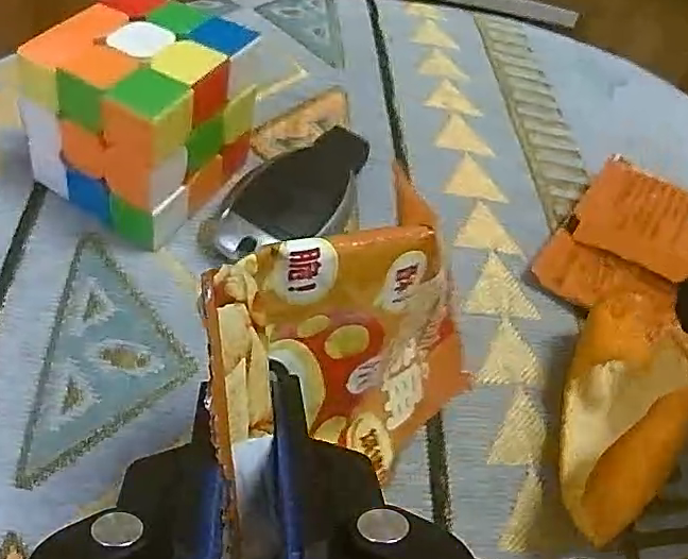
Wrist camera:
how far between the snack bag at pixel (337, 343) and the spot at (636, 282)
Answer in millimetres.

~143mm

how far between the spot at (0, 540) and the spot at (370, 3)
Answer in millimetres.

~304mm

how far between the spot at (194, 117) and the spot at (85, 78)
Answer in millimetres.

~33mm

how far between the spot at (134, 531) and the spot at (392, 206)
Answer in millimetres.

~177mm

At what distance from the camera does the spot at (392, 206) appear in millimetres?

~235mm

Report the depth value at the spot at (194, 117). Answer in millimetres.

~179mm

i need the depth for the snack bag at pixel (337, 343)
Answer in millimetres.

~131mm

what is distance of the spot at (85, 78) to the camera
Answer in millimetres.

~163mm

